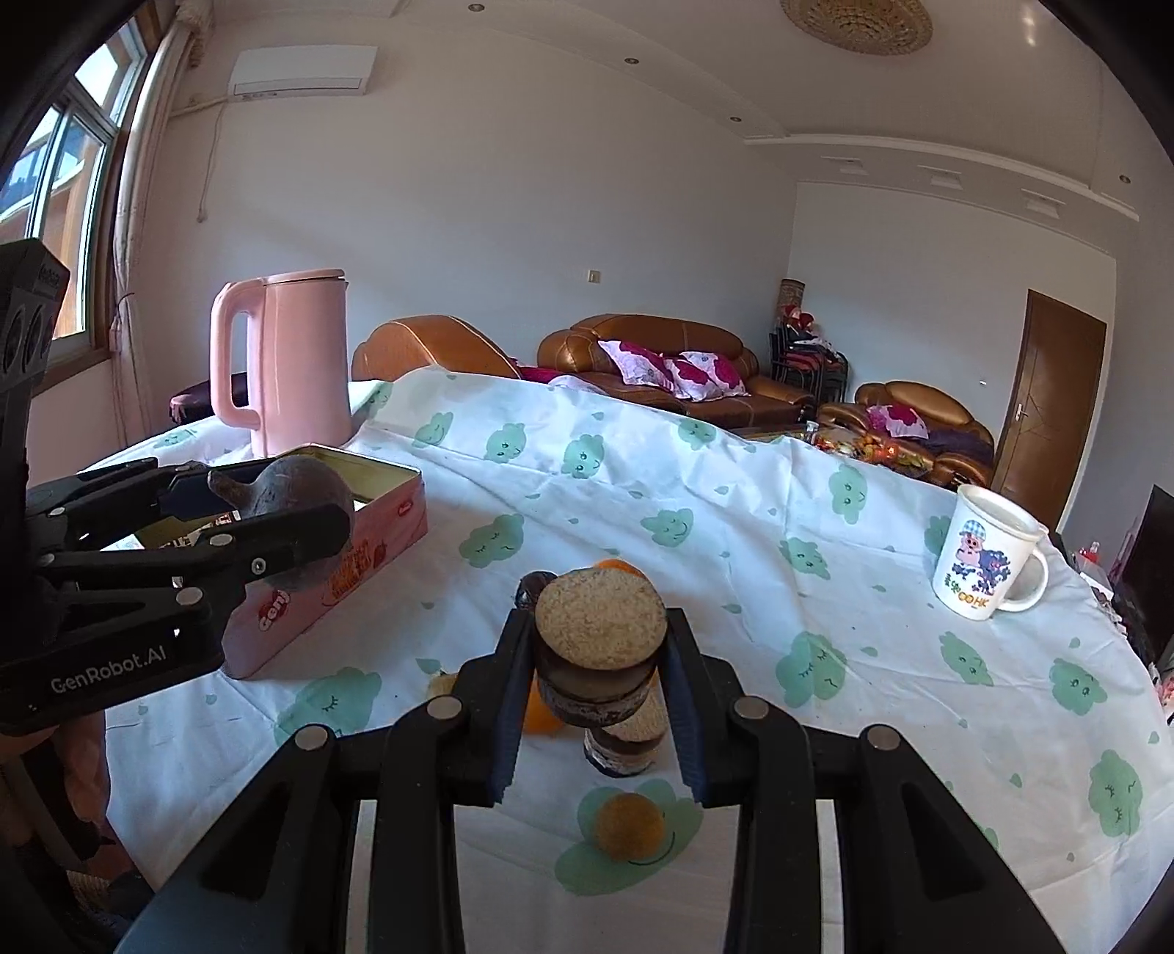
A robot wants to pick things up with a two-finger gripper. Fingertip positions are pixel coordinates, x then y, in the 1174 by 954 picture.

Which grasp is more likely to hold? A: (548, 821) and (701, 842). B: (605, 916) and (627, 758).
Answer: A

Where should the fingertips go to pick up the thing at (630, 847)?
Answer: [[569, 810], [684, 853]]

